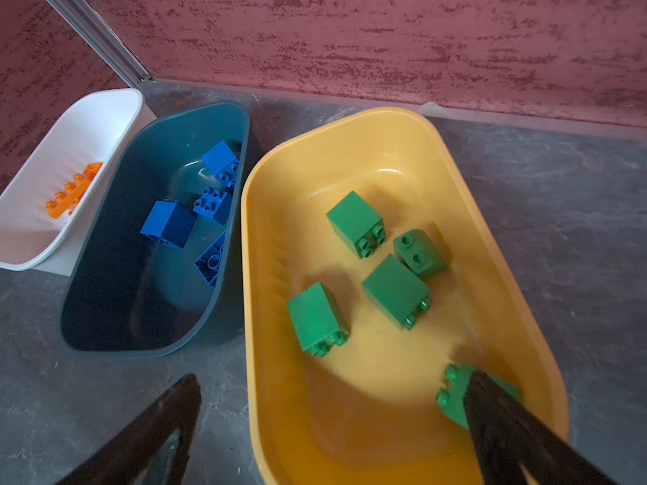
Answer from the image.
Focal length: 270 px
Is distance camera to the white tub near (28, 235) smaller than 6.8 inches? No
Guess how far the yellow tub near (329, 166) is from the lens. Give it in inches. 10.4
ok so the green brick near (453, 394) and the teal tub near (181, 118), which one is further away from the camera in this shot teal tub
